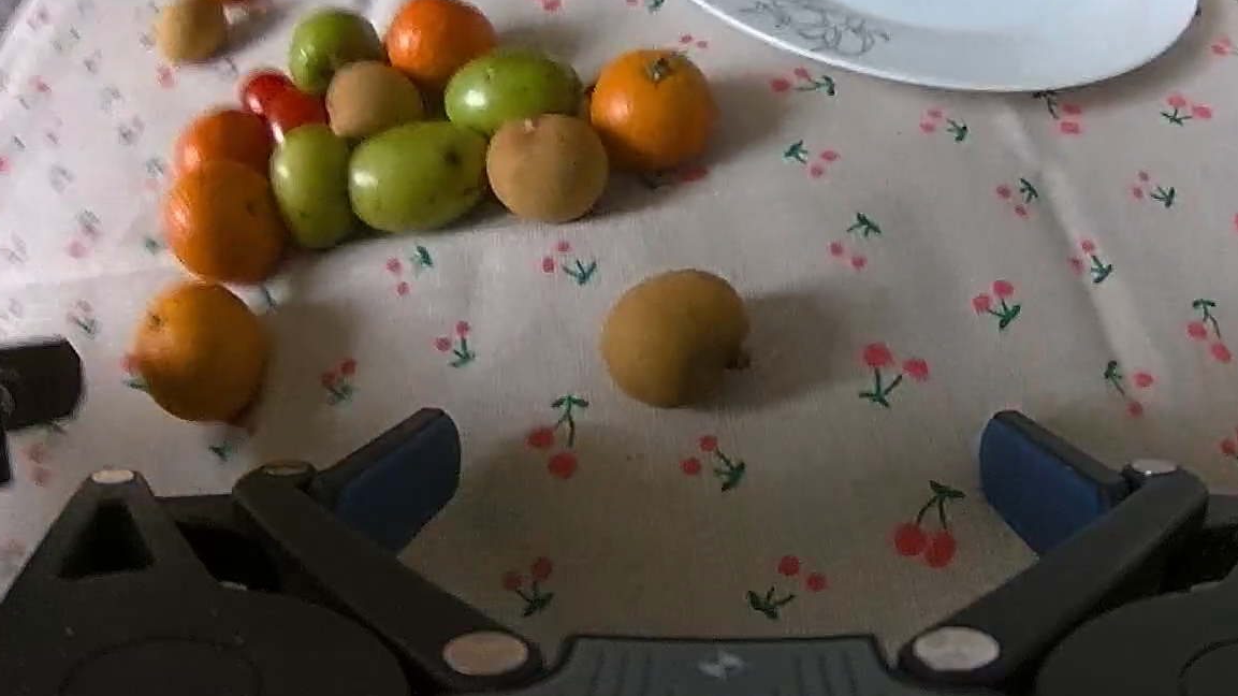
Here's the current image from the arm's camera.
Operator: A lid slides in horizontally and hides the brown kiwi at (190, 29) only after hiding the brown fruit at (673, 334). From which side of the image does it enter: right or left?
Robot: Right.
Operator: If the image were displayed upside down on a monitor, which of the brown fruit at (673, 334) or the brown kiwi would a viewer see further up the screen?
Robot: The brown fruit.
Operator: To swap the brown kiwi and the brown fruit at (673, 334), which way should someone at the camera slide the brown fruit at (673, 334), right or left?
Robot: Left.
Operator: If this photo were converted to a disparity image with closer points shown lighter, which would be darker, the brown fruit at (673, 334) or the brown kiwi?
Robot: The brown kiwi.
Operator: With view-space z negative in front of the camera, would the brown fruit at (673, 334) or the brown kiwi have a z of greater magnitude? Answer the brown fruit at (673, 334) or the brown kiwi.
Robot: The brown kiwi.
